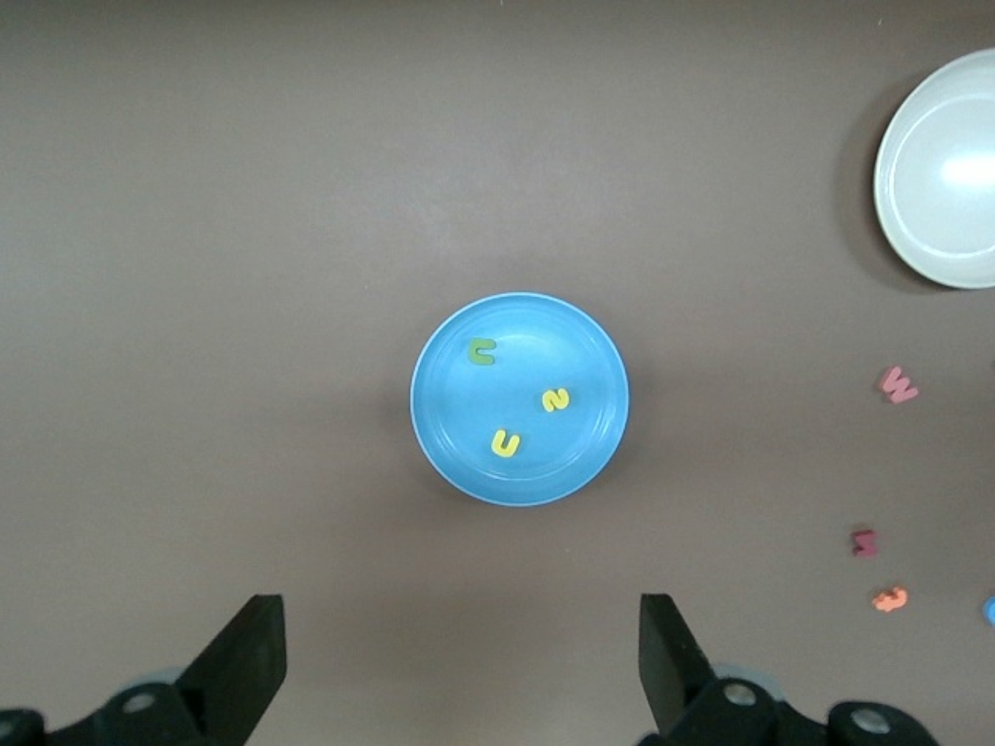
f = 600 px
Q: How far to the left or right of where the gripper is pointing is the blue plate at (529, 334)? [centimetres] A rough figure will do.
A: 3 to the right
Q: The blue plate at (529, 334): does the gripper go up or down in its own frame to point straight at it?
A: up
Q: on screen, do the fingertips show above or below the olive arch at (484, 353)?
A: below
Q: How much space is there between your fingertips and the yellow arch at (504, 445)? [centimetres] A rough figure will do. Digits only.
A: 40
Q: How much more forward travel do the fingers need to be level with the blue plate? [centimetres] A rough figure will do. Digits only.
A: 40
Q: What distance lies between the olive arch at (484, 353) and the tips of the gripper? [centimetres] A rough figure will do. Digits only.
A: 40
